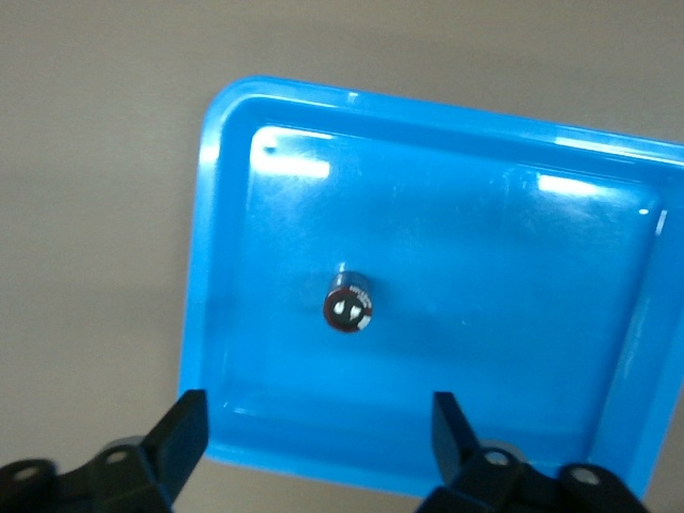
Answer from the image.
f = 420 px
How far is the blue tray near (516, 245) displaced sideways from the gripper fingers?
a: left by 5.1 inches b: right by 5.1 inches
b
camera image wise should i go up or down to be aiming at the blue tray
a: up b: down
a
